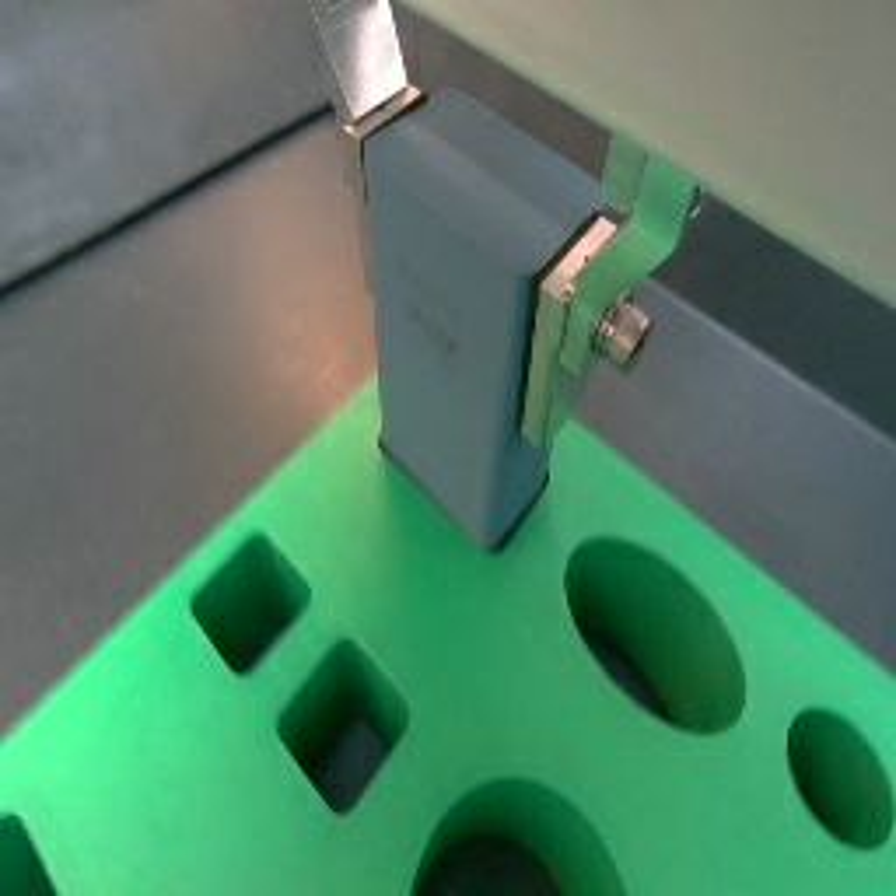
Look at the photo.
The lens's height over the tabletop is 19.4 cm.
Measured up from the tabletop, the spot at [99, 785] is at 4.8 cm.
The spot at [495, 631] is 4.9 cm above the tabletop.
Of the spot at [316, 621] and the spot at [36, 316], the spot at [316, 621] is higher.
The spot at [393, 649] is 4.9 cm above the tabletop.
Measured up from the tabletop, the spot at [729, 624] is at 4.9 cm.
